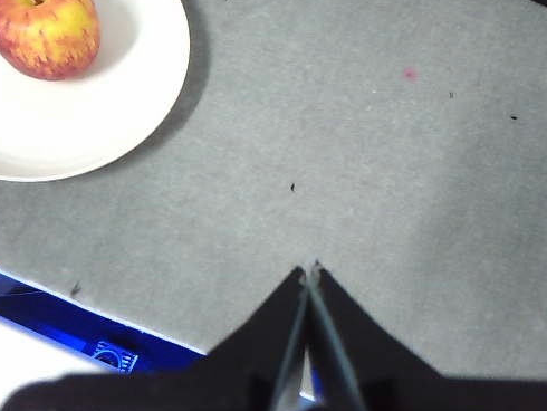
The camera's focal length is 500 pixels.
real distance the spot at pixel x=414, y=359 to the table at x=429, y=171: 12.2in
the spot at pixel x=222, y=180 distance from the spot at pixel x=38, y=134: 5.2in
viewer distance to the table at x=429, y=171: 14.8in
